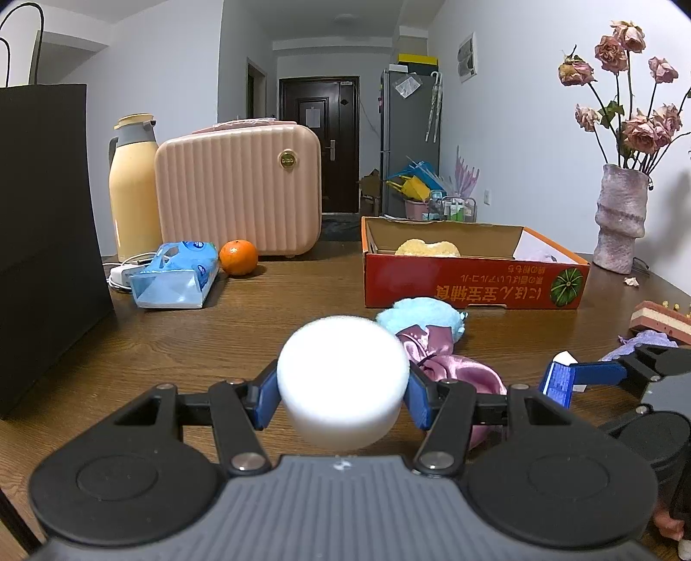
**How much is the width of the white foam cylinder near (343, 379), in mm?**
Approximately 51 millimeters.

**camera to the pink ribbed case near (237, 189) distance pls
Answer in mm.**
Its depth is about 510 millimeters.

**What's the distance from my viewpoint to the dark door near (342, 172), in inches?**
Maybe 182.3 inches.

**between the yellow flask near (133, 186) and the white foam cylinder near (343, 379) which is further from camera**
The yellow flask, I'd say.

